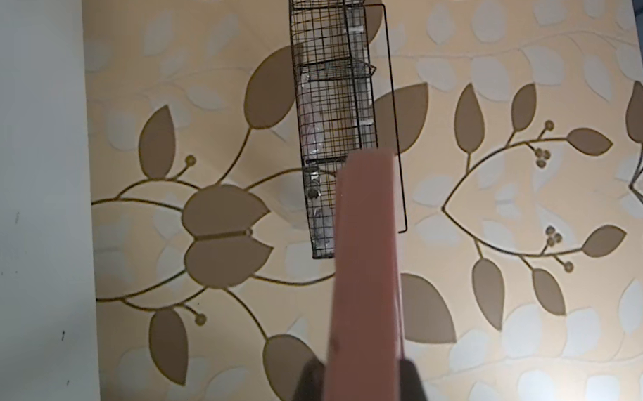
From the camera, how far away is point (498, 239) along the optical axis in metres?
0.79

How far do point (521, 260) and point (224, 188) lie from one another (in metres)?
0.51

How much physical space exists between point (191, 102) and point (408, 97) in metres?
0.36

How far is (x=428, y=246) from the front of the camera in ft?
2.59

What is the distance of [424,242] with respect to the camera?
788mm

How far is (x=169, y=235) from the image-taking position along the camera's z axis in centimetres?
78.6

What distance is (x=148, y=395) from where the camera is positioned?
797 mm

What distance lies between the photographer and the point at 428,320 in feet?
2.61

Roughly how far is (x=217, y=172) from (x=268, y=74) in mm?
173

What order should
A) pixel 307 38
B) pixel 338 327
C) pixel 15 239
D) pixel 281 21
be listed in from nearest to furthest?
pixel 338 327
pixel 15 239
pixel 307 38
pixel 281 21

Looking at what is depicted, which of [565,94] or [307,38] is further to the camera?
[565,94]

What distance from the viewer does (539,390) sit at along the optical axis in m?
0.81

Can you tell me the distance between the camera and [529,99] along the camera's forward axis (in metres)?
0.78

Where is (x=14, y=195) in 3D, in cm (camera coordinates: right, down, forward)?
(-32.4, -1.0, 53.5)

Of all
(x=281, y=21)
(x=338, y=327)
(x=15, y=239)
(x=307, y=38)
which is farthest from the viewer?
(x=281, y=21)

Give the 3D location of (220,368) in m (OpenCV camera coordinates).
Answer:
(-0.152, 0.236, 0.798)

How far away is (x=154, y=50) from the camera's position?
2.528 feet

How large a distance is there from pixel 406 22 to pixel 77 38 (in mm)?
507

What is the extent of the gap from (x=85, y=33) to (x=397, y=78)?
515 millimetres

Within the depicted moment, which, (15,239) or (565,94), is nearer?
(15,239)

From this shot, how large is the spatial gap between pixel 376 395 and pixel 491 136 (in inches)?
30.44

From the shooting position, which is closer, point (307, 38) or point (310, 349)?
point (307, 38)

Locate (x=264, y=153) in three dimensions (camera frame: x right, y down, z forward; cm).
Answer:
(-9.0, -7.8, 78.5)
